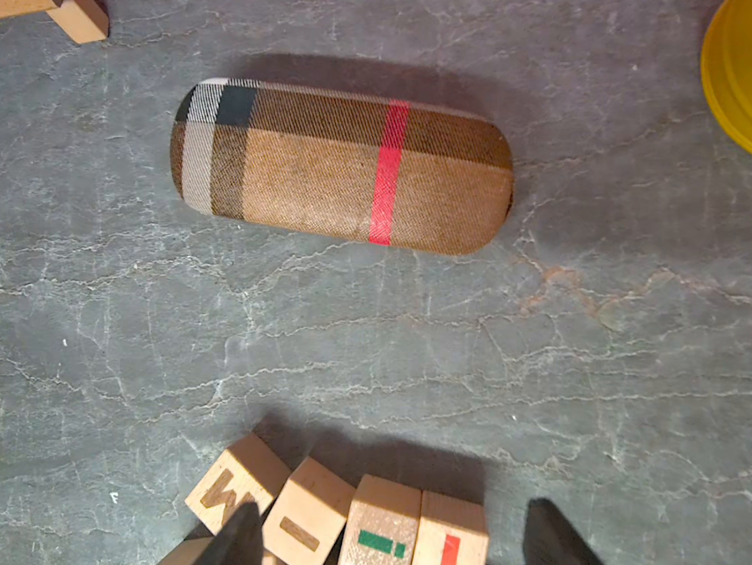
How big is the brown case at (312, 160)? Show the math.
Physical span: about 15.8 cm
Opposite edges: (171, 140), (512, 190)
Span in the image = sqrt((512 - 171)^2 + (190 - 140)^2) = 345 px
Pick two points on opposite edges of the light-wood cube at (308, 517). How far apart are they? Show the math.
Physical span: about 3.0 cm
Opposite edges: (276, 500), (338, 534)
Span in the image = sqrt((338 - 276)^2 + (534 - 500)^2) = 71 px
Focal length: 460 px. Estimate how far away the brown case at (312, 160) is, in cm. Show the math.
Distance from the camera = focal length * physical span / span in the image = 460 * 15.8 / 345 = 21.1 cm
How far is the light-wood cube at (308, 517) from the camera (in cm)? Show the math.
Distance from the camera = focal length * physical span / span in the image = 460 * 3.0 / 71 = 19.4 cm
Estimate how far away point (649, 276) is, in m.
0.217
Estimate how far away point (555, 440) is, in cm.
21.7
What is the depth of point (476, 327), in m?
0.225
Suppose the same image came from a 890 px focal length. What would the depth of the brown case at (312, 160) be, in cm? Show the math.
Distance from the camera = focal length * physical span / span in the image = 890 * 15.8 / 345 = 40.8 cm
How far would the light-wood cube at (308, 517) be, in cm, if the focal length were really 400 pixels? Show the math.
Distance from the camera = focal length * physical span / span in the image = 400 * 3.0 / 71 = 16.9 cm
